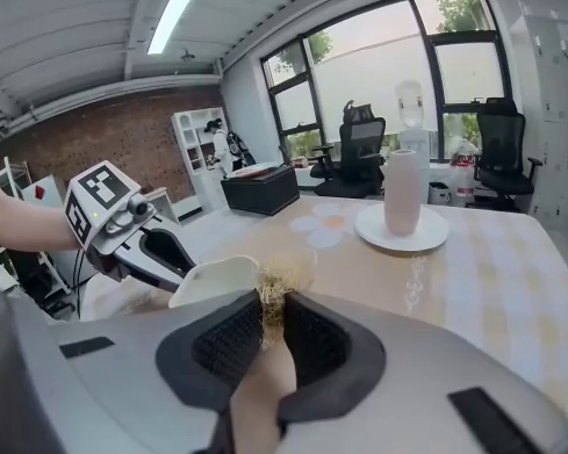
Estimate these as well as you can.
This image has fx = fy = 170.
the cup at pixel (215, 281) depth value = 0.19 m
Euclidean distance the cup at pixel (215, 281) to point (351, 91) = 2.74 m
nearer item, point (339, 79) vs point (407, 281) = point (407, 281)
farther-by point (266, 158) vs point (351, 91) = 1.25 m
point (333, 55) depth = 1.71 m
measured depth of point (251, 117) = 2.82 m
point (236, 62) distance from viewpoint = 2.31 m
